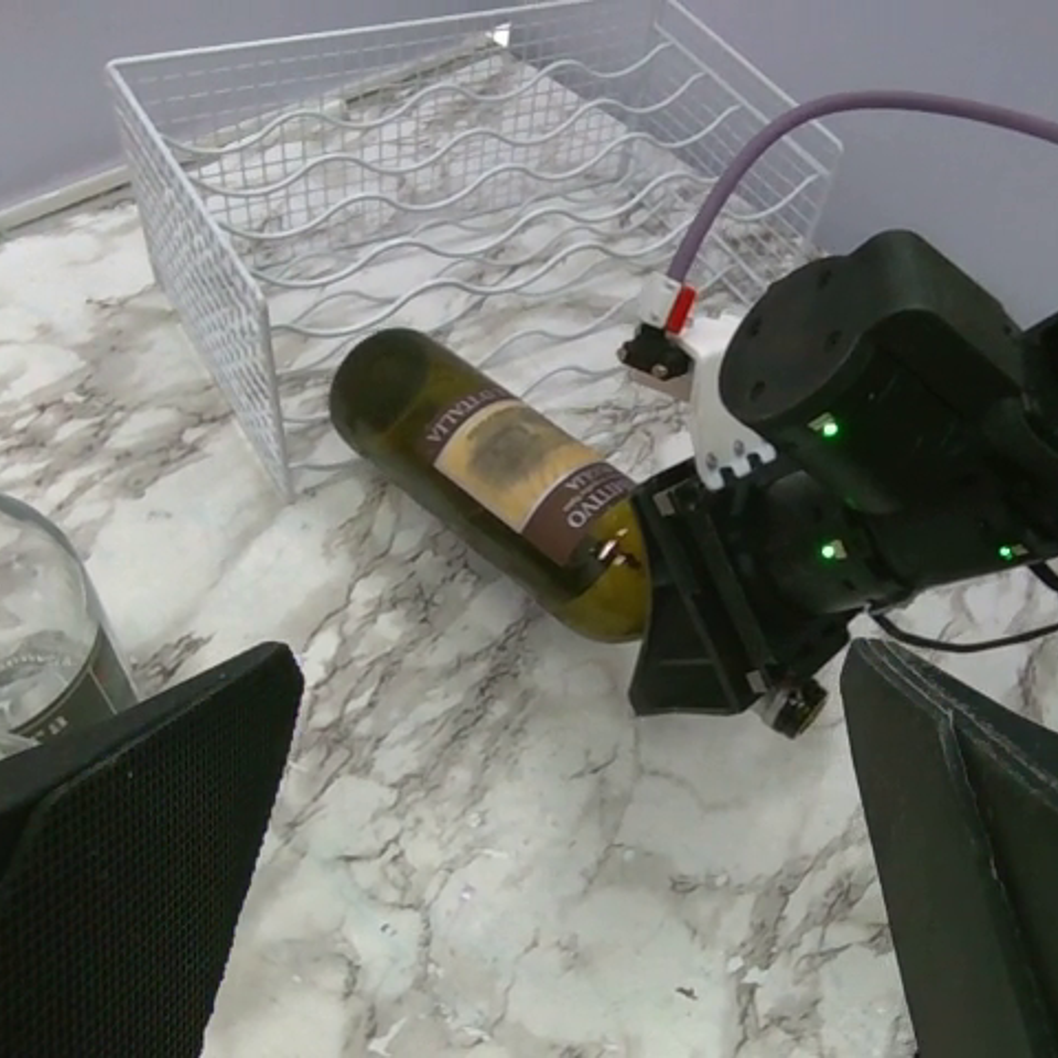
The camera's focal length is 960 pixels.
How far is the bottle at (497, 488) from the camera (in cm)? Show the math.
Real size ≈ 6.8 cm
Edges: (460, 535), (550, 424)
Size in the image = √((550 − 460)² + (535 − 424)²) = 143 px
Depth = focal length × real size / size in the image = 960 × 6.8 / 143 = 45.7 cm
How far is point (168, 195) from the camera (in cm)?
47.8
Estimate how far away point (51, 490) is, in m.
0.508
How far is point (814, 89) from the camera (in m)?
0.749
